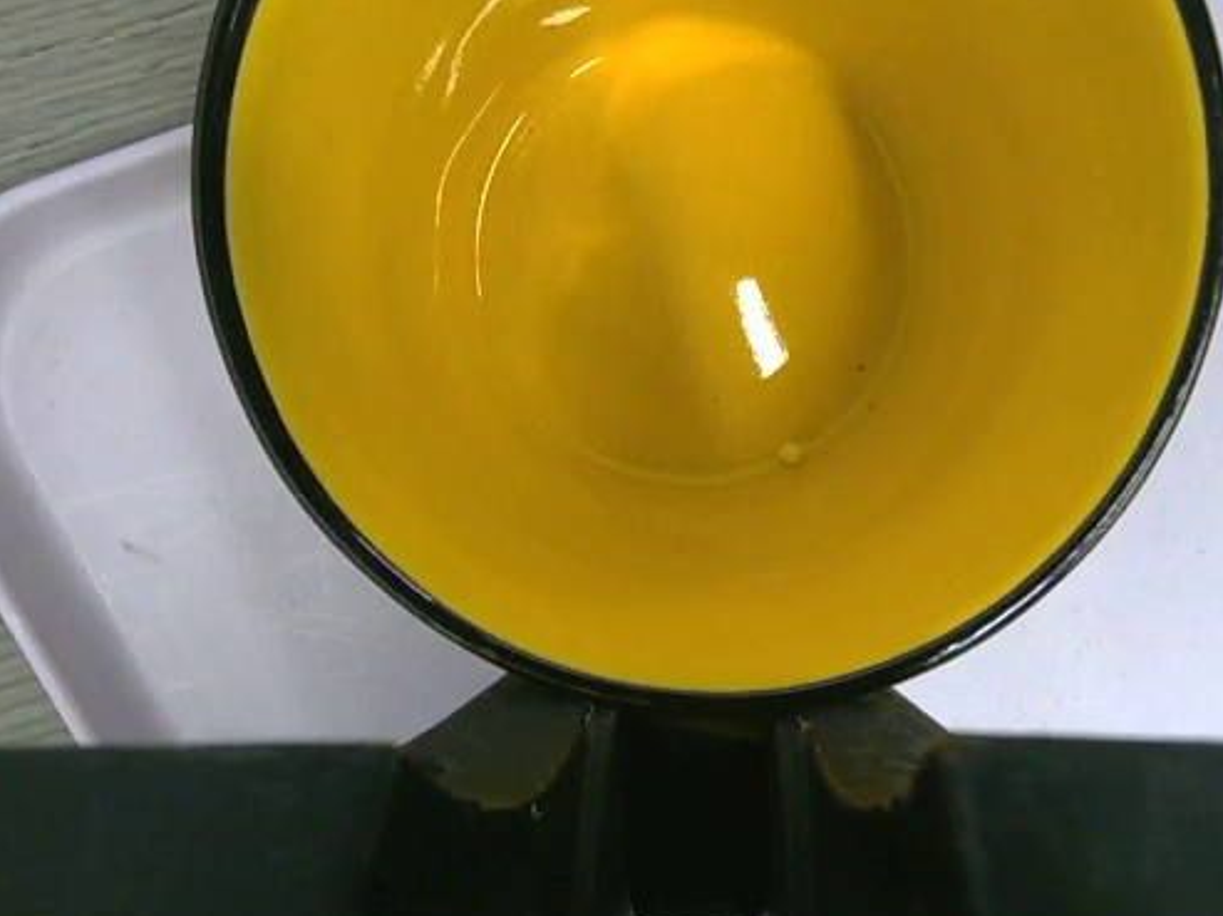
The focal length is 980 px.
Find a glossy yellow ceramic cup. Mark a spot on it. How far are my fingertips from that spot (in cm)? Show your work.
Where the fingertips would meet: pixel (695, 589), depth ≈ 14.9 cm
Glossy yellow ceramic cup: pixel (713, 264), depth ≈ 14.0 cm
Forward = object depth − fingertip depth = 14.0 − 14.9 = -0.9 cm
Right of the fingertips ≈ 0.3 cm
Down from the fingertips ≈ -4.8 cm
Total distance = √(forward² + right² + down²) = √((-0.9)² + 0.3² + (-4.8)²) = 4.9 cm
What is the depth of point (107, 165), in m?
0.150
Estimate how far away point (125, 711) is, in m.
0.167
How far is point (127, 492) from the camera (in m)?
0.160
